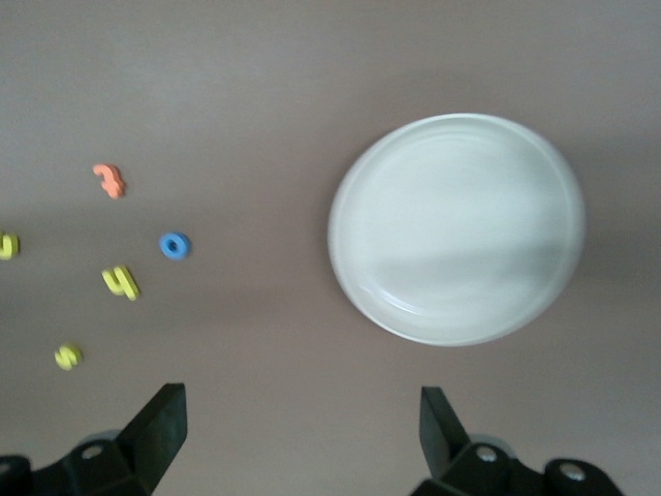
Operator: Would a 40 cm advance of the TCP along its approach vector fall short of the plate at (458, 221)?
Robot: No
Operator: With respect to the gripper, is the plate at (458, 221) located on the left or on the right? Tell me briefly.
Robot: Measured against the claw, the plate at (458, 221) lies right.
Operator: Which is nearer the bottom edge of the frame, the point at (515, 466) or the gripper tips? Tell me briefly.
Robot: The point at (515, 466) is closer to the bottom edge than the gripper tips.
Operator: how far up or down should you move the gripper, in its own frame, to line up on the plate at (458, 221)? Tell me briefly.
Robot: Go 6.3 cm up.
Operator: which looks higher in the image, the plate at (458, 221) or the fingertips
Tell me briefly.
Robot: In the image, the plate at (458, 221) appears higher than the fingertips.
